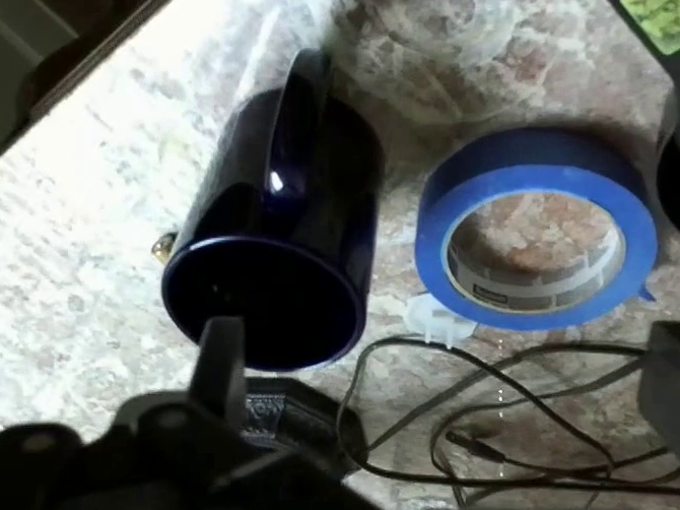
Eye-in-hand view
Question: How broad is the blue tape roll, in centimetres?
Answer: Approx. 10.2cm.

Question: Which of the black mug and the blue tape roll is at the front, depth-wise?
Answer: The black mug.

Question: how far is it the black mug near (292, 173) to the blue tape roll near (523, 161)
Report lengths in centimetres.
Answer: Approx. 10.7cm.

